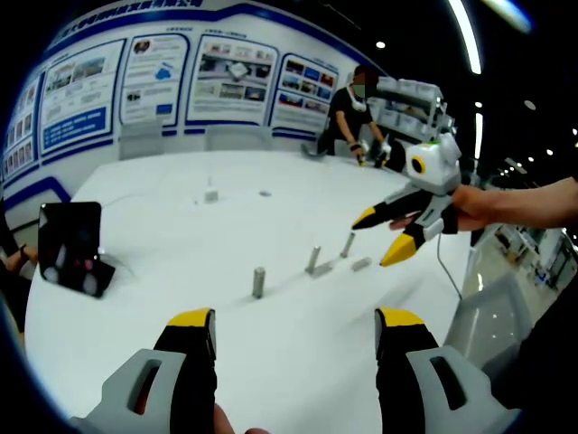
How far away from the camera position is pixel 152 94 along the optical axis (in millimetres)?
1177

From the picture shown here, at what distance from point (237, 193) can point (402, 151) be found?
2.375 meters

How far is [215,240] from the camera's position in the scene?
0.353 meters

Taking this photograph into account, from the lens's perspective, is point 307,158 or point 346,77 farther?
point 346,77

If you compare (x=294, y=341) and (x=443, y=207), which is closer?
(x=443, y=207)

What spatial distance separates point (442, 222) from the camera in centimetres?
17.6

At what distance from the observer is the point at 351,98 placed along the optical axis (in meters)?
1.249

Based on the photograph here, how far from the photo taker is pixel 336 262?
1.212ft

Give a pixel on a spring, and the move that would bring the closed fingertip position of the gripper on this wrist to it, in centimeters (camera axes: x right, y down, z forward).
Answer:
(348, 244), offset (10.9, -1.2, 25.7)

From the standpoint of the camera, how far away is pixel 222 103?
168.5 cm

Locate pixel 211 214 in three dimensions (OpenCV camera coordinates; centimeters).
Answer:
(-18.9, -1.6, 42.4)

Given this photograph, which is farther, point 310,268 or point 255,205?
point 255,205

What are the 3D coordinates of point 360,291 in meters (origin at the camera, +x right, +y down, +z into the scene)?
(0.123, 0.125, 0.312)

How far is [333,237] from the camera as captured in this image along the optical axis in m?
0.447

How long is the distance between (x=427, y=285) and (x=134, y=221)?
696 mm

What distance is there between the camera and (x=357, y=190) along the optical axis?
0.808 m

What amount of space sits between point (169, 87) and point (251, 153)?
1375mm

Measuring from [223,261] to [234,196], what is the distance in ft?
0.843
